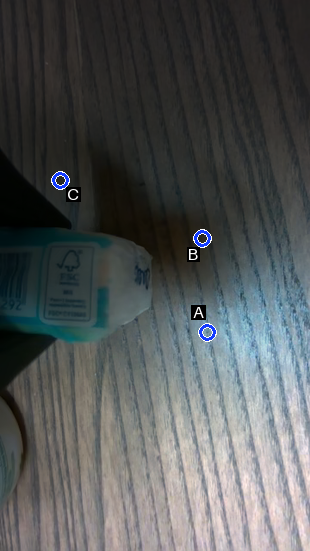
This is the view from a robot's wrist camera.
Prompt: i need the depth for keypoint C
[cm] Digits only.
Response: 11.7

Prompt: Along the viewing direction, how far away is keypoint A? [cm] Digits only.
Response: 11.0

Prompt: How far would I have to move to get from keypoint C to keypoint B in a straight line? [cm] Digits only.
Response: 6.4

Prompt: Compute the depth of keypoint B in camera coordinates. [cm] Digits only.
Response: 10.9

